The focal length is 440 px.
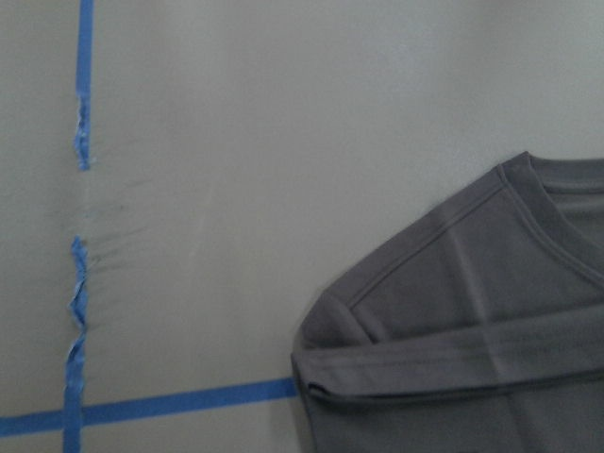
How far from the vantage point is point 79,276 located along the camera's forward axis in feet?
0.826

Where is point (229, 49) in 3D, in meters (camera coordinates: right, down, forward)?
(-0.051, -0.125, 0.306)

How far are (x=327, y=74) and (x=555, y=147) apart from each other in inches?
6.18

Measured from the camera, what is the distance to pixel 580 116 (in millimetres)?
291

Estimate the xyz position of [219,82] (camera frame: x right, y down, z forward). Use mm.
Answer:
(-56, -99, 297)

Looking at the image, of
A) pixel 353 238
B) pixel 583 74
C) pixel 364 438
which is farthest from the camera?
pixel 583 74

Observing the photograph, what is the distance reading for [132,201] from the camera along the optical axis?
0.877ft

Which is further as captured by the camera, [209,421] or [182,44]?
[182,44]

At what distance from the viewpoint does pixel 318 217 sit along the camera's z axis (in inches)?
10.45

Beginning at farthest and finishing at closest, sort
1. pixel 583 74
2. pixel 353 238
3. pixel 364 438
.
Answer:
pixel 583 74 > pixel 353 238 > pixel 364 438

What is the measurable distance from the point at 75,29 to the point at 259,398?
0.281m

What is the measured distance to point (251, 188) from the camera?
0.890 ft

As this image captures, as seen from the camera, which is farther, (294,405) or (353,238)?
(353,238)

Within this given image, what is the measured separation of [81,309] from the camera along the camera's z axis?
0.246m

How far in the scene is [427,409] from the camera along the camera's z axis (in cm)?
23.0

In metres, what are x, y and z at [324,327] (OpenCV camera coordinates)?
(0.012, 0.055, 0.243)

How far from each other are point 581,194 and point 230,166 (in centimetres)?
21.9

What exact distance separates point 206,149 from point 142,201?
0.051 m

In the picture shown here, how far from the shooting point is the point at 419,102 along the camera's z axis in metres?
0.294

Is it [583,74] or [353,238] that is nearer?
[353,238]

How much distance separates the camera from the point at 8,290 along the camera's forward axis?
24.9 cm

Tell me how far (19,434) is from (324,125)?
24.4 cm

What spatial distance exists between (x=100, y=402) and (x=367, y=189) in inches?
7.53
